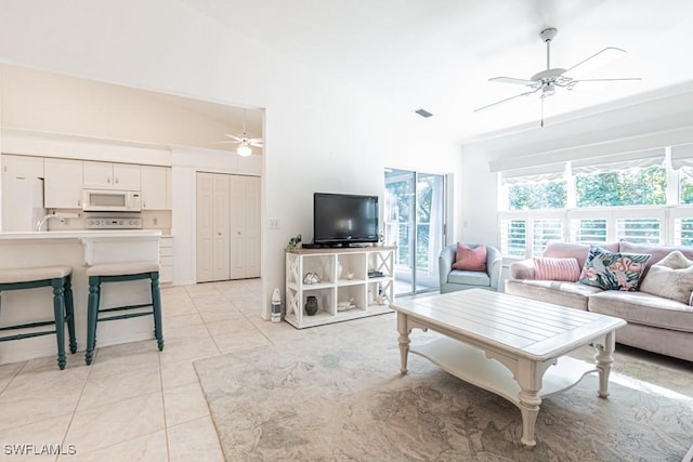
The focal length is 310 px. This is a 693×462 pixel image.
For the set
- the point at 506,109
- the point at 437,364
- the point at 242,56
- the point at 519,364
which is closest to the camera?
the point at 519,364

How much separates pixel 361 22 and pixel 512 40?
141 cm

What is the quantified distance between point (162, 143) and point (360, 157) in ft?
12.7

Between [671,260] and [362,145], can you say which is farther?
[362,145]

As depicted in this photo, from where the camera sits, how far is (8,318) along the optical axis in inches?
99.1

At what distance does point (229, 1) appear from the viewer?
9.68 feet

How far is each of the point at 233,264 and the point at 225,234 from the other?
61 centimetres

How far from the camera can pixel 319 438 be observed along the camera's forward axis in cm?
166

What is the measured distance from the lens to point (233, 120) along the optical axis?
20.2ft

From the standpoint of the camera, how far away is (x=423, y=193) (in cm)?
545

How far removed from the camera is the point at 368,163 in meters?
4.41

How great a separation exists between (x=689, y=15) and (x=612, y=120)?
1.59 meters

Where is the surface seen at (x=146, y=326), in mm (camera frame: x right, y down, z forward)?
(-1951, 931, 3072)

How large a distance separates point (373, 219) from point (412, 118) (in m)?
1.83

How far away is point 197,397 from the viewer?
6.77 ft

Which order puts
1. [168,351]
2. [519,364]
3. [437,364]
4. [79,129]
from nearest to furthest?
[519,364], [437,364], [168,351], [79,129]

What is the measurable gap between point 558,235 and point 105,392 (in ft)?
17.1

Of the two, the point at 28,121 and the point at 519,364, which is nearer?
the point at 519,364

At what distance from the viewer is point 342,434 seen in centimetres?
169

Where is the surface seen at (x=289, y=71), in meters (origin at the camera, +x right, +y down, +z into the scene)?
(-0.68, -1.90, 3.75)

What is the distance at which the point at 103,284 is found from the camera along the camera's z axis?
2.82 m

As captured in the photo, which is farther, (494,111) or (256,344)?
(494,111)

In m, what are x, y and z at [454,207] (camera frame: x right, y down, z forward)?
(1.88, -0.42, 5.49)
